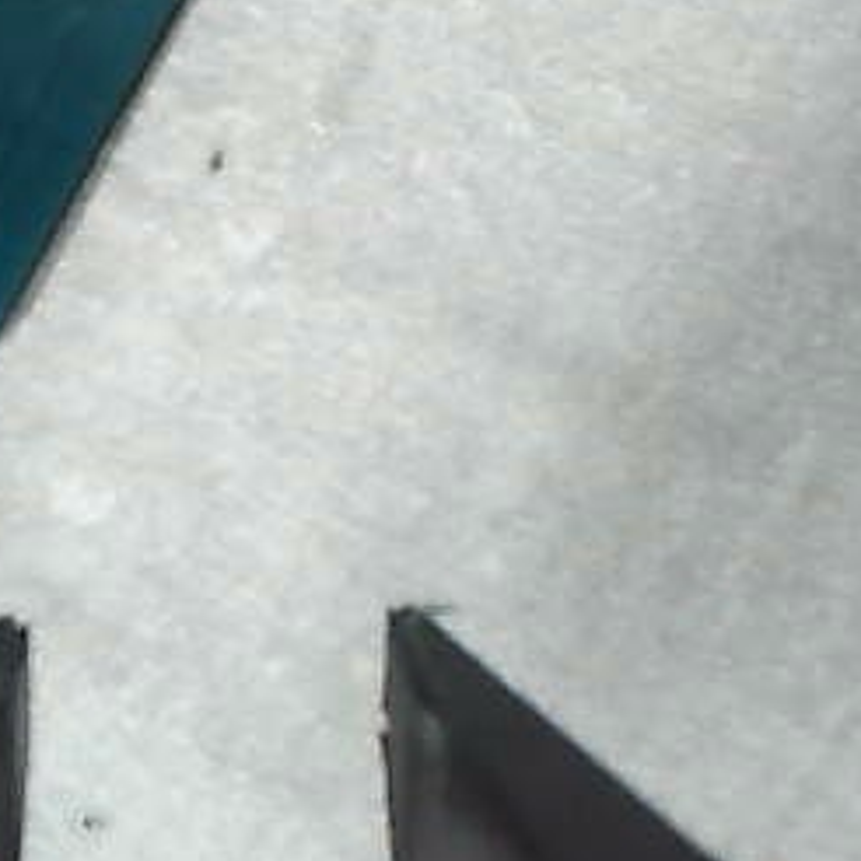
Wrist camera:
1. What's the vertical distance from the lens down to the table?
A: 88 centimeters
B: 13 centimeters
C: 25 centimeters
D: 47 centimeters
C
